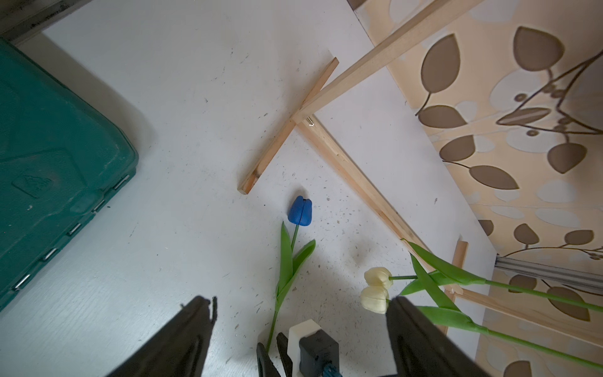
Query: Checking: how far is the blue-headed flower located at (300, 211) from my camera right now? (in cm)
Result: 31.3 cm
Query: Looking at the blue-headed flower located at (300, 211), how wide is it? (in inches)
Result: 1.3 in
